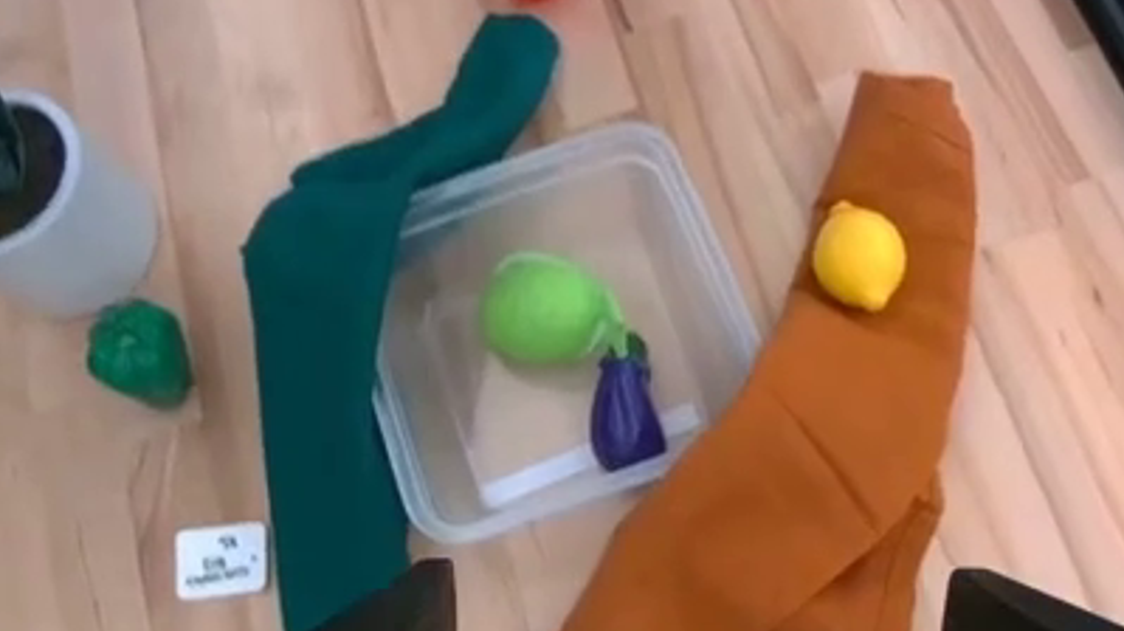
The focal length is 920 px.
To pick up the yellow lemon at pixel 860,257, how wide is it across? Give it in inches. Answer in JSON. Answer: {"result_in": 1.8}
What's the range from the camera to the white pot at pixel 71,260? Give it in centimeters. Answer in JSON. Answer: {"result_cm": 46.7}
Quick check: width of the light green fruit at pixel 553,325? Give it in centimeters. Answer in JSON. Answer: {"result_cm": 6.6}
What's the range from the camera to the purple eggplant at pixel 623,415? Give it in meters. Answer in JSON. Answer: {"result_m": 0.434}
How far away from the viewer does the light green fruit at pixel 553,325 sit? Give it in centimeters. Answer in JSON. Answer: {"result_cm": 43.8}
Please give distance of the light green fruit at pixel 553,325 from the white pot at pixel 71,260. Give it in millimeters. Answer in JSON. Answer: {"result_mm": 255}
